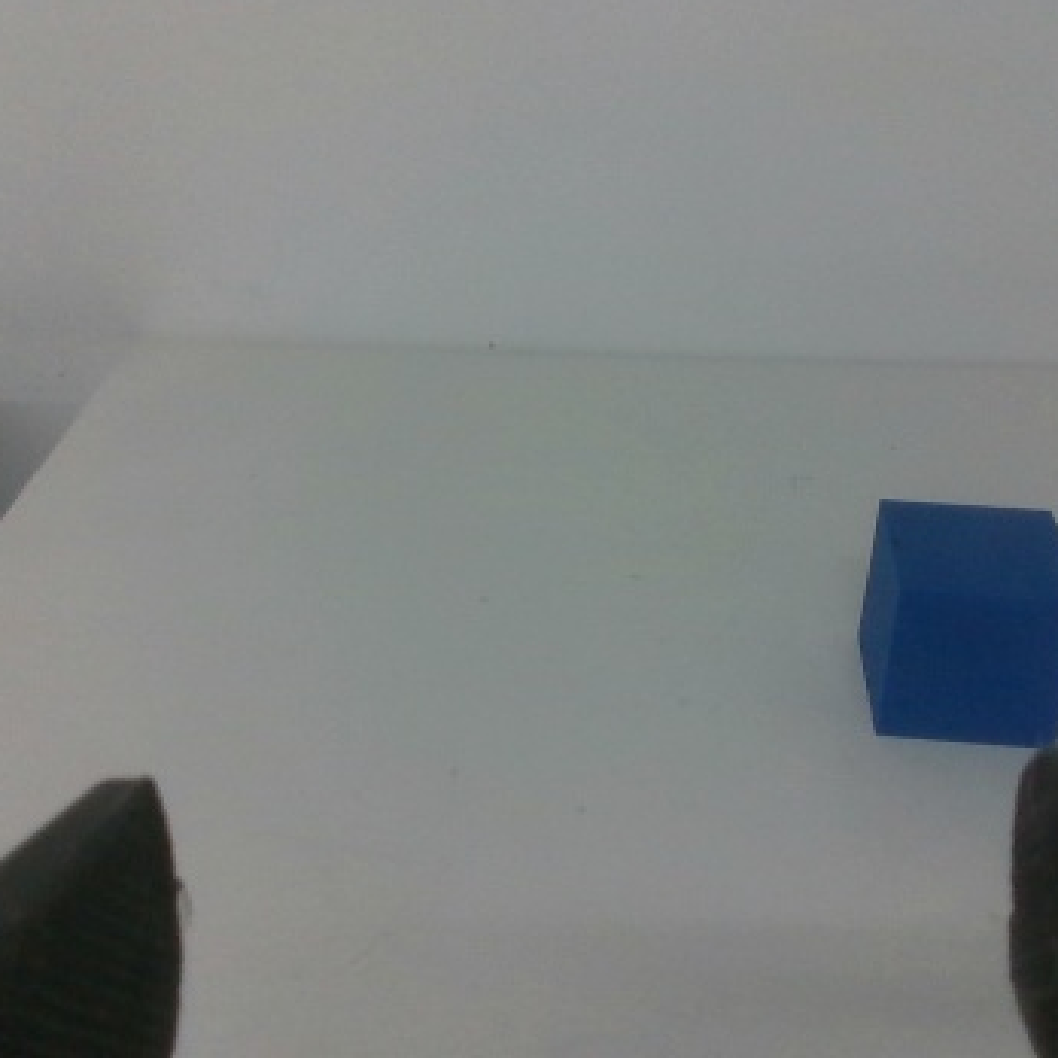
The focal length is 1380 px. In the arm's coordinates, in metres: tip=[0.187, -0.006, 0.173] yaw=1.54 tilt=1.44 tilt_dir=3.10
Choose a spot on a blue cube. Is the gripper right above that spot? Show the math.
Blue cube: at (977, 600)
Spot straight below the gripper: below the picture
Error right in the picture ≈ 0.111 m
Error up in the picture ≈ 0.217 m
Picture right, in the arm's axes = (cos(yaw), sin(yaw)) = (cos(1.54), sin(1.54)) = (0.031, 1.000)
Picture up, in the arm's axes = (-sin(yaw), cos(yaw)) = (-1.000, 0.031)
Move = error right × picture right + error up × picture up = 0.111 × (0.031, 1.000) + 0.217 × (-1.000, 0.031) = (-0.214, 0.118) m
New position = tip + move = (0.187, -0.006) + (-0.214, 0.118) = (-0.027, 0.112) m
Distance to move = √((-0.214)² + 0.118²) = 0.244 m
Lined up (within 0.02 m)? 0.244 ≥ 0.02, so no
